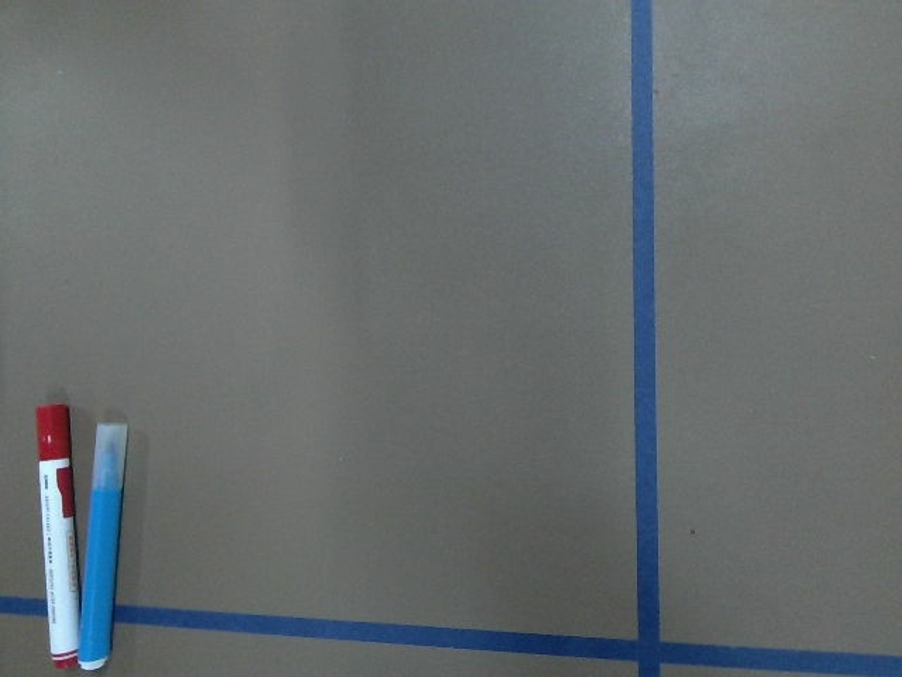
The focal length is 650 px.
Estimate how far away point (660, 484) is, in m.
0.312
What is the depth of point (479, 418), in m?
0.331
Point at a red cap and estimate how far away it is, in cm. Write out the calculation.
Location: (51, 415)
Edge pixels: (51, 405), (55, 459)
Apparent span = √((55 − 51)² + (459 − 405)²) = 54 px
Real span ≈ 3.0 cm
Distance = focal length × real span / apparent span = 650 × 3.0 / 54 = 36.1 cm
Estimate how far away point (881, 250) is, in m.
0.300
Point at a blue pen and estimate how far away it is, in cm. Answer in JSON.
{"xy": [99, 591], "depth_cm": 35.3}
